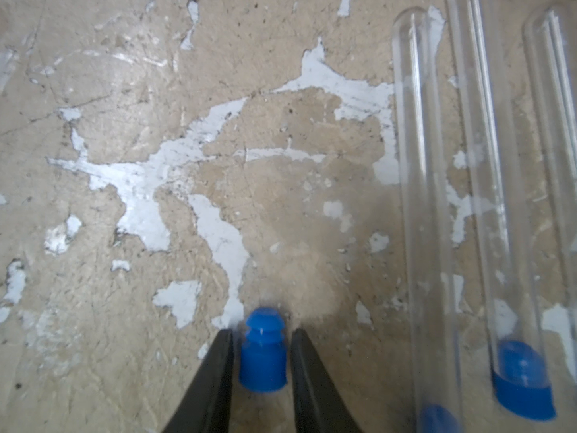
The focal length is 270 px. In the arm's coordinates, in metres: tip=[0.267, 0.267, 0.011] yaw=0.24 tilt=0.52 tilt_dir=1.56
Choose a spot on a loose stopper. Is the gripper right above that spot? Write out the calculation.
Loose stopper: at (263, 352)
Spot straight below the gripper: (263, 346)
Error right in the picture ≈ -0.001 m
Error up in the picture ≈ 0.001 m
Picture right, in the arm's axes = (cos(yaw), sin(yaw)) = (cos(0.24), sin(0.24)) = (0.971, 0.238)
Picture up, in the arm's axes = (-sin(yaw), cos(yaw)) = (-0.238, 0.971)
Move = error right × picture right + error up × picture up = -0.001 × (0.971, 0.238) + 0.001 × (-0.238, 0.971) = (-0.001, 0.001) m
Target = tip + move = (0.267, 0.267) + (-0.001, 0.001) = (0.266, 0.268) m
Length of the move = √((-0.001)² + 0.001²) = 0.001 m
Lined up (within 0.02 m)? 0.001 < 0.02, so yes
